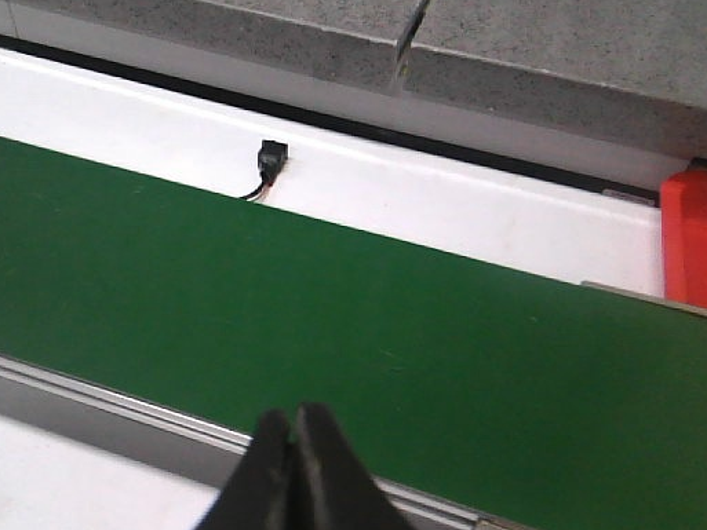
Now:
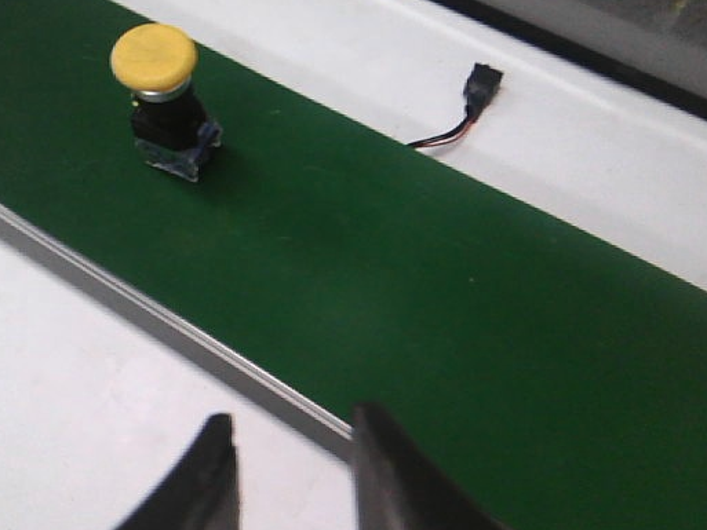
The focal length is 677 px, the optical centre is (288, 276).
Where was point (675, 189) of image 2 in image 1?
[440, 209]
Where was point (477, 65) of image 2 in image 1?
[264, 141]
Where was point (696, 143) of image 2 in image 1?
[449, 175]
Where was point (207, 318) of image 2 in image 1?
[33, 354]
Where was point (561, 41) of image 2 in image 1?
[329, 118]
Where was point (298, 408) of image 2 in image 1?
[135, 422]
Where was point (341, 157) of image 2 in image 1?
[147, 207]
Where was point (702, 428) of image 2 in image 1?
[479, 356]
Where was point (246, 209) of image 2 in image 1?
[63, 260]
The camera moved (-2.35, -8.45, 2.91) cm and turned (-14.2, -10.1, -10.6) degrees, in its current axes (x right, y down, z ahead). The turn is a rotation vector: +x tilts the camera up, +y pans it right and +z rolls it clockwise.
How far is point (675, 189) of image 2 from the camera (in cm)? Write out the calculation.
Match in image 1: (440, 209)
Lens distortion: small
With the camera's turn undone = (440, 209) rotated by (14.2, 10.1, 10.6) degrees = (612, 68)
Parallax in y = 68 - 189 = -121 px
Pixels from centre = 68 - 276 = -208 px
Depth = (focal length · move down - pixels from centre · move ahead) / parallax = (677 · (-8.45) - (-208) · 2.91) / (-121) = (-5720.65 - (-605.28)) / (-121) = -5115.37 / (-121) = 42.3 cm
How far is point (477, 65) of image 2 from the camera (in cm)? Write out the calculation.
Match in image 1: (264, 141)
Lens distortion: small
With the camera's turn undone = (264, 141) rotated by (14.2, 10.1, 10.6) degrees = (432, -40)
Parallax in y = -40 - 65 = -105 px
Pixels from centre = -40 - 276 = -316 px
Depth = (focal length · move down - pixels from centre · move ahead) / parallax = (677 · (-8.45) - (-316) · 2.91) / (-105) = (-5720.65 - (-919.56)) / (-105) = -4801.09 / (-105) = 45.7 cm
